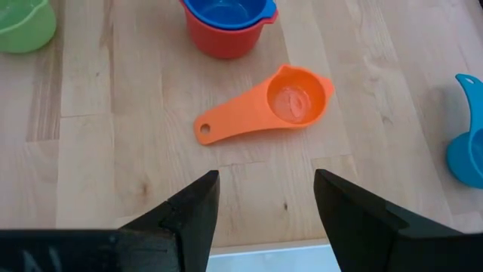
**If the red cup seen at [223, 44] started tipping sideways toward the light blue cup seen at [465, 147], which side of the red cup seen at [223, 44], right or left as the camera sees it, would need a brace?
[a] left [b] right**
b

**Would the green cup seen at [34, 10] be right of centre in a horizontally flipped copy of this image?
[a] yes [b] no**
a

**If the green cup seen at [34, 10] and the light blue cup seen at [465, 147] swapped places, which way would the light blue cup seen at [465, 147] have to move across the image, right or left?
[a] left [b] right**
a

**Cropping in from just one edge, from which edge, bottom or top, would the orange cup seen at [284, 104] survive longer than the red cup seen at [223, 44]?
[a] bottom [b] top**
b

